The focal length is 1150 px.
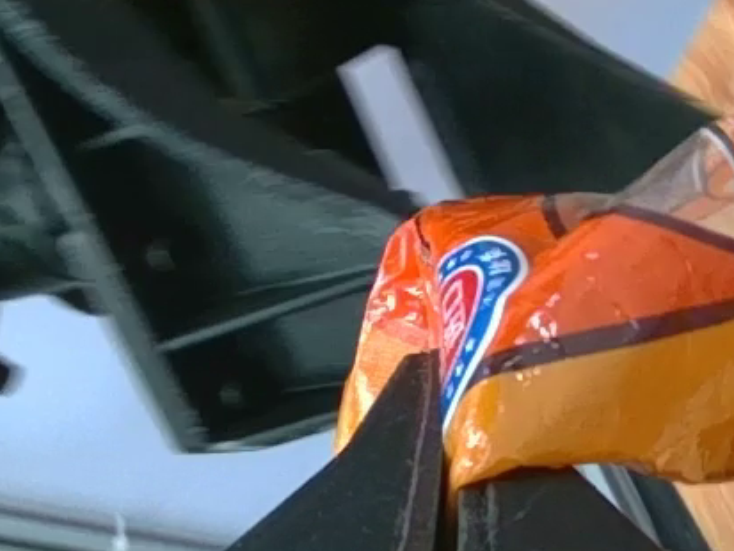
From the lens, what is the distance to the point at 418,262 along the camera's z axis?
0.138 m

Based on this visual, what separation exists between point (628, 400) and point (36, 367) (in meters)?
0.712

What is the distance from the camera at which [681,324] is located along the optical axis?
0.107 metres

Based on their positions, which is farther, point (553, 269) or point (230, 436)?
point (230, 436)

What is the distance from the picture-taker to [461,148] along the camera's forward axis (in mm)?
272

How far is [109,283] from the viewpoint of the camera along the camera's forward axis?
0.211 m

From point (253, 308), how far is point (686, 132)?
9.8cm

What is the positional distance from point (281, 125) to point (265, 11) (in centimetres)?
2.5

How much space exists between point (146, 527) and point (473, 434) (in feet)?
2.588

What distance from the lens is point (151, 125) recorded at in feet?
0.641

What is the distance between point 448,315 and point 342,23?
0.517 feet

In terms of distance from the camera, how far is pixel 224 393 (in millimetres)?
221

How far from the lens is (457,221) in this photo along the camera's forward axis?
0.138m

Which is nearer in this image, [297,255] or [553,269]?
[553,269]

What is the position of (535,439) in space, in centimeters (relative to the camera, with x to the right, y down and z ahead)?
(1.5, 1.5, 10.4)

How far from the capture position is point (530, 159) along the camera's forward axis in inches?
10.31

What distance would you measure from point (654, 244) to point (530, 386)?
2.0cm

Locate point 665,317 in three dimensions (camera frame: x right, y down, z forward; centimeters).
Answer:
(2.8, 0.4, 10.7)

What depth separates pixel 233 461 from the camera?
843 millimetres

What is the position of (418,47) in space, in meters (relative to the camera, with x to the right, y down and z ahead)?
(0.012, -0.054, 0.267)

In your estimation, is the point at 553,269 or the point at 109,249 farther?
the point at 109,249
